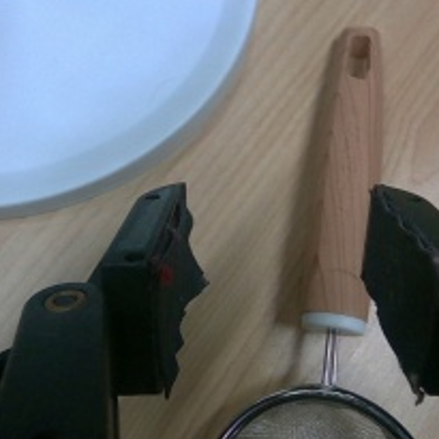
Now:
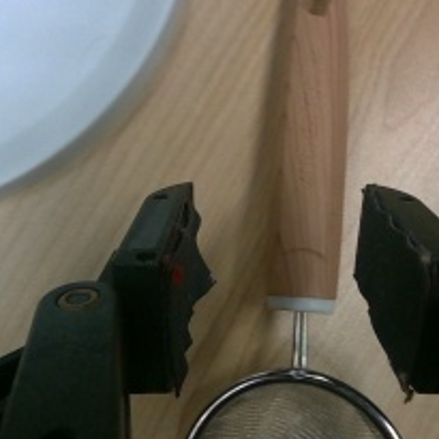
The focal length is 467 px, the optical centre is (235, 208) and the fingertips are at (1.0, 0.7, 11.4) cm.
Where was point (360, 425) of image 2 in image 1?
out of view
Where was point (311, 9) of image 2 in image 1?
[353, 74]
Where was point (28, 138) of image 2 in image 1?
[97, 154]
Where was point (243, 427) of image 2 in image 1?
out of view
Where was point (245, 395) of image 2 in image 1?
[271, 411]
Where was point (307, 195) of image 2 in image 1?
[344, 223]
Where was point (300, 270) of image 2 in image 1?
[335, 289]
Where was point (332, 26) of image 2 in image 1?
[371, 88]
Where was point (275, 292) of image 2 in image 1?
[308, 309]
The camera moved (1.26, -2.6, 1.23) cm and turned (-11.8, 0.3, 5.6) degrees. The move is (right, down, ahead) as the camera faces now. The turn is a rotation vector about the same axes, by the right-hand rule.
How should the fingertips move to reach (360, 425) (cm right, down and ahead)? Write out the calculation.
In image 1: out of view, so can't triangulate
Depth by eye ≈ 14.0 cm
Right of the camera = (x - centre x) · depth / focal length = (360 - 235) · 14.0 / 467 = 3.7 cm
Down from the camera = (y - centre y) · depth / focal length = (425 - 208) · 14.0 / 467 = 6.5 cm
Offset = (right, down, depth) - fingertips = (3.7, 6.5, 14.0) - (1.0, 0.7, 11.4) = (2.7, 5.8, 2.6) cm
Between the fingers? no
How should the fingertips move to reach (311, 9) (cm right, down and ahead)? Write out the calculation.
In image 1: (353, 74)
Lens distortion: small
With the camera's turn undone = (353, 74) rotated by (11.8, -0.3, -5.6) degrees = (341, -50)
Shift in y = -50 - 9 = -59 px
Pixels from centre = -50 - 208 = -258 px
Depth = (focal length · move down - pixels from centre · move ahead) / shift = (467 · (-2.6) - (-258) · 1.23) / (-59) = (-1214.2 - (-317.34)) / (-59) = -896.86 / (-59) = 15.2 cm
Right of the camera = (x - centre x) · depth / focal length = (311 - 235) · 15.2 / 467 = 2.5 cm
Down from the camera = (y - centre y) · depth / focal length = (9 - 208) · 15.2 / 467 = -6.5 cm
Offset = (right, down, depth) - fingertips = (2.5, -6.5, 15.2) - (1.0, 0.7, 11.4) = (1.5, -7.2, 3.8) cm
Between the fingers? no
